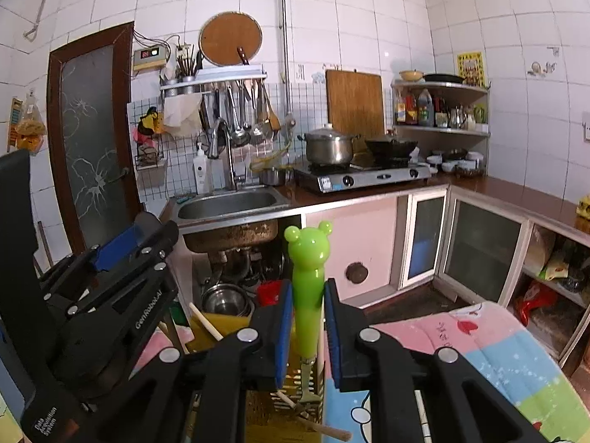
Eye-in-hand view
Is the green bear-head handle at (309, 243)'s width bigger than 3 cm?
no

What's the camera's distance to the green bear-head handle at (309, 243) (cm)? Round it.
approximately 10 cm

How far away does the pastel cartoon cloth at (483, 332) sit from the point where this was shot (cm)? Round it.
approximately 32 cm

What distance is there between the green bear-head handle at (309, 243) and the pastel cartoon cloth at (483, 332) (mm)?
approximately 405 mm

